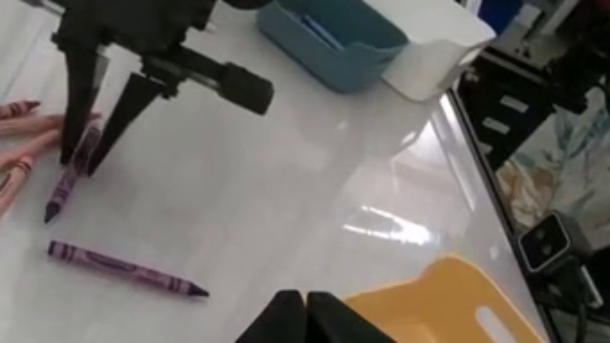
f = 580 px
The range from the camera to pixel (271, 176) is 47.0 centimetres.
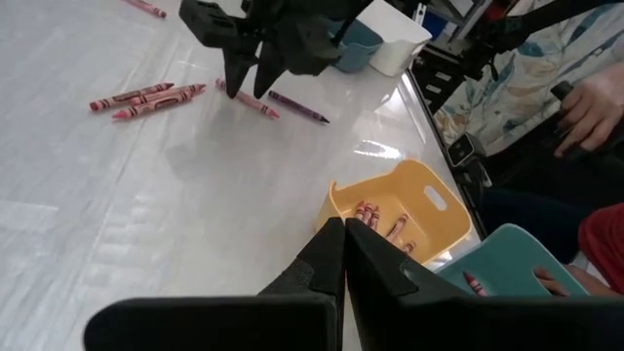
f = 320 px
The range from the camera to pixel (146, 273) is 22.0 centimetres.
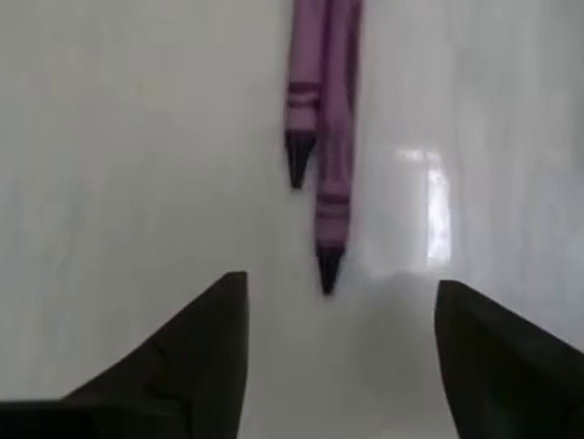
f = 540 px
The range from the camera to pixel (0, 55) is 13.7 centimetres.
